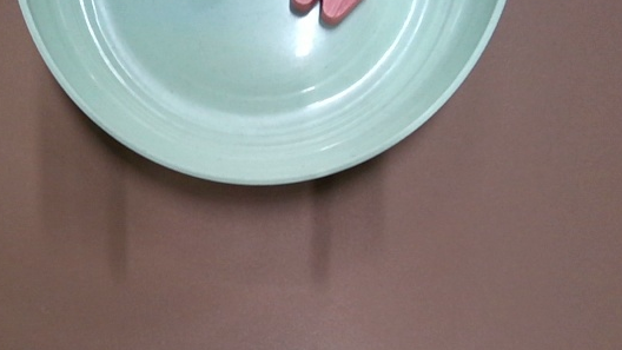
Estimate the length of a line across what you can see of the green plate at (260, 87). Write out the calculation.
Actual size ≈ 16.9 cm
Edge pixels: (46, 65), (474, 65)
Size in pixels = 474 − 46 = 428 px
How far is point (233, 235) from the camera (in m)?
0.22
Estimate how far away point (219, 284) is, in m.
0.22
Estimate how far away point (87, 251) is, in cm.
22.0
